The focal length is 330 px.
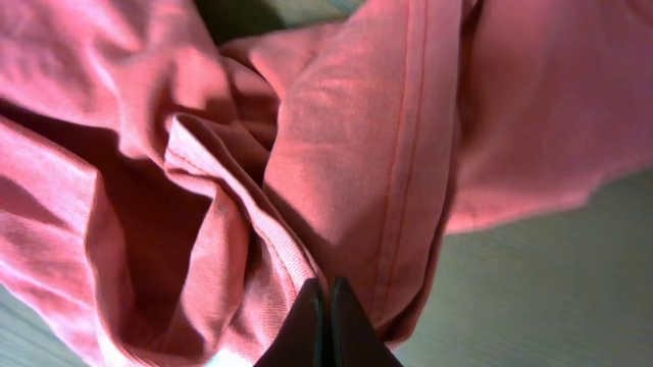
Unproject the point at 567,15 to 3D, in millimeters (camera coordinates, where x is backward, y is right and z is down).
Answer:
(-123, 92, -62)

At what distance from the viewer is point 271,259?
10.6 cm

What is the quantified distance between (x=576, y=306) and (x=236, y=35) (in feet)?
0.74

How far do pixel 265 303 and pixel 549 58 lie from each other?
136 millimetres

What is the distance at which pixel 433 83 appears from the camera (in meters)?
0.11

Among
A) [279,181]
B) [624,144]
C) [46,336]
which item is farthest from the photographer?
[46,336]

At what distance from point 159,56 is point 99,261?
3.42 inches

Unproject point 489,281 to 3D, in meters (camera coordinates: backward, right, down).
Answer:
(-0.176, 0.089, 0.054)

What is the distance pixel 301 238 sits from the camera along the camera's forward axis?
10.1 cm

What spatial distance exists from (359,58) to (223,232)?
7.2 cm

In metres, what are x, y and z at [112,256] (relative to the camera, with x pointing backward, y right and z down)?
(-0.140, -0.090, 0.032)

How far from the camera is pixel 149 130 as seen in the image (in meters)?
0.13

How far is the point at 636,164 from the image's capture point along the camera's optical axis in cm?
13.0

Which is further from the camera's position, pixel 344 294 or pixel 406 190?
pixel 406 190

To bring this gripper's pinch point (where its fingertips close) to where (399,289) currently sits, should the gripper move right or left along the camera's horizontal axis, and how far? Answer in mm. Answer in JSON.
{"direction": "right", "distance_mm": 25}

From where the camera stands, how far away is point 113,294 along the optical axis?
0.14m

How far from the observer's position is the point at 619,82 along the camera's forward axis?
0.12m

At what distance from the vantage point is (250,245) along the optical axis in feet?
0.38

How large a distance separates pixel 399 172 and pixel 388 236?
20 mm

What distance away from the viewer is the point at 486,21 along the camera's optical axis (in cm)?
12.6

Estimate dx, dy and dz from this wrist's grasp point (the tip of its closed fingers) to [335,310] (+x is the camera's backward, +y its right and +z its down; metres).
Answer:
(0.022, 0.003, -0.006)

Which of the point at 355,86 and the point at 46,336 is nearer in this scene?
the point at 355,86

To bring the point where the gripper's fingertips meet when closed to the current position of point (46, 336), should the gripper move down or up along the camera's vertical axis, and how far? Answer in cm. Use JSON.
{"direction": "down", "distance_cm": 7.8}

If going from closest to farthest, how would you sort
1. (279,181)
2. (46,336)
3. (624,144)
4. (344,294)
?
1. (344,294)
2. (279,181)
3. (624,144)
4. (46,336)

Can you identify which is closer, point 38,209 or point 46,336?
point 38,209

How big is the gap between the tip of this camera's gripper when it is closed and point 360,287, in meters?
0.01
